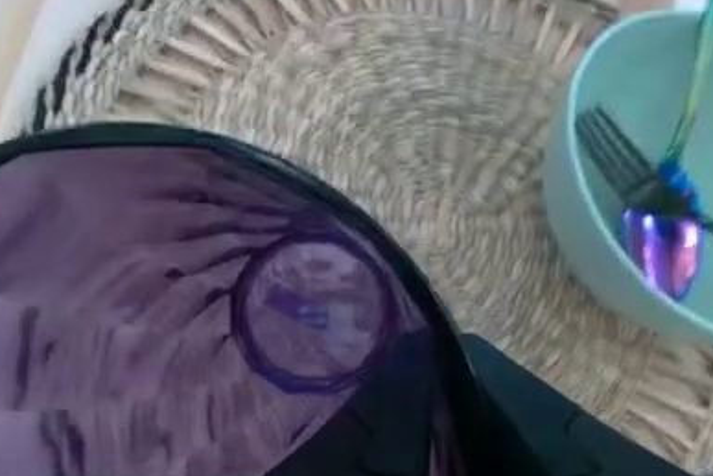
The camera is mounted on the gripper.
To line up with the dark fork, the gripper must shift right.
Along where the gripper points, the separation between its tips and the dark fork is 175 mm.
